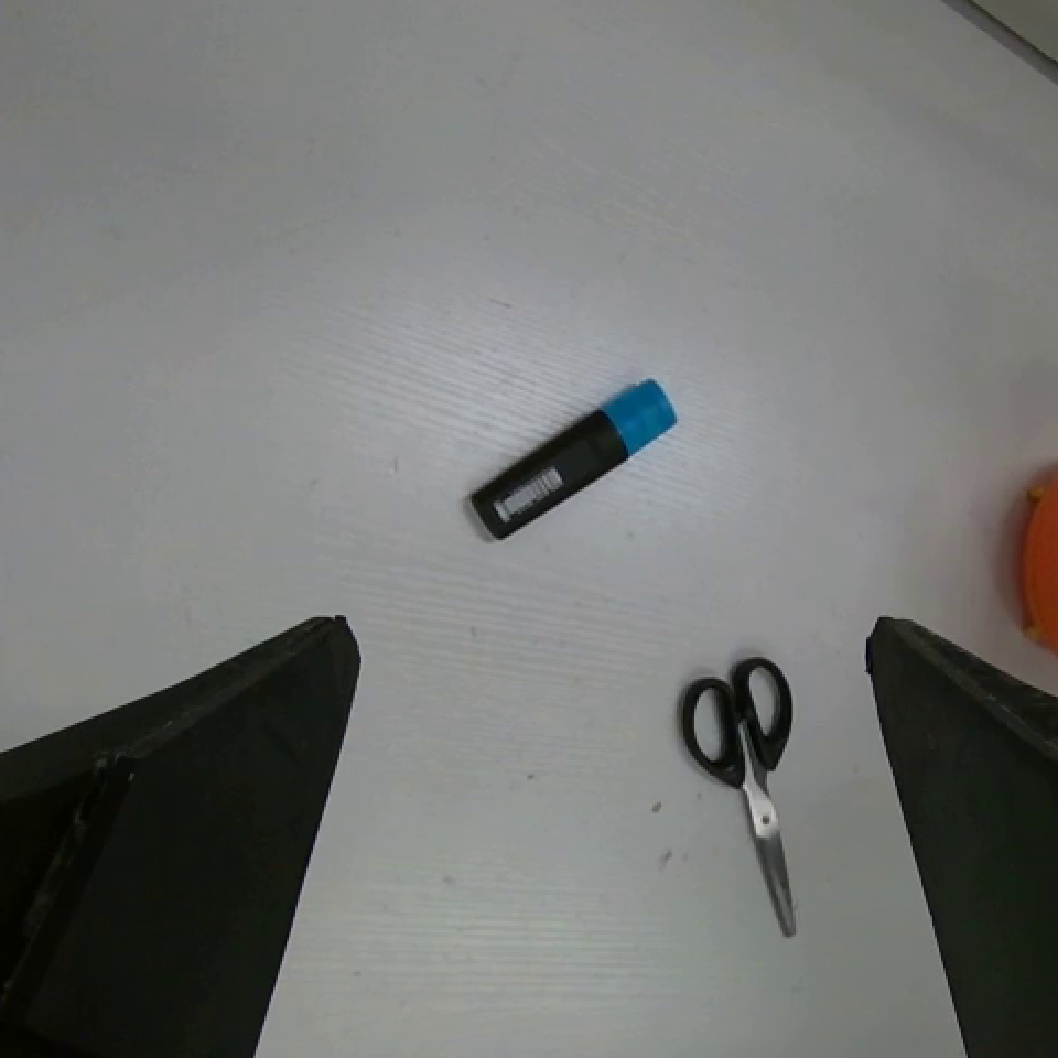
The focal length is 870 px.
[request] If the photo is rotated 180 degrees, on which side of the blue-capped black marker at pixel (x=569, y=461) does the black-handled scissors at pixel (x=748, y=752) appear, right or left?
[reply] Left.
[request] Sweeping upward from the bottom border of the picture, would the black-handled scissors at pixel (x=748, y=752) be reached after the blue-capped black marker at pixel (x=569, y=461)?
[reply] No.
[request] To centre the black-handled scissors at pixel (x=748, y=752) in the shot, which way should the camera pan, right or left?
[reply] Right.
